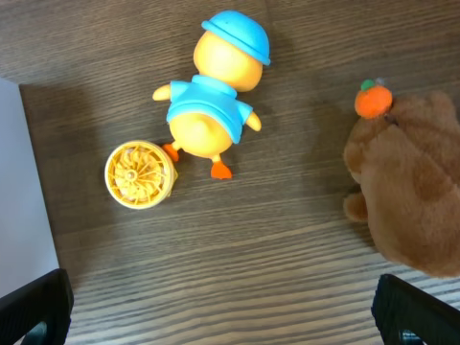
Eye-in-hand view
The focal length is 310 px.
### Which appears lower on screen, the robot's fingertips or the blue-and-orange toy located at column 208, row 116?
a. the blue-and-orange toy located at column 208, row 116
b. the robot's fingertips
b.

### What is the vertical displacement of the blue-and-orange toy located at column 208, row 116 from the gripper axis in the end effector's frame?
Up 2.0 centimeters

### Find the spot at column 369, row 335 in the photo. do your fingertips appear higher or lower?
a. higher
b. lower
a.

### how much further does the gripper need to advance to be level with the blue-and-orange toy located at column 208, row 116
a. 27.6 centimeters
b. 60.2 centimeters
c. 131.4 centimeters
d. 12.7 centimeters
d.

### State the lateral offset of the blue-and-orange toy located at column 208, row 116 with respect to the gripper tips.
Left 1.4 centimeters

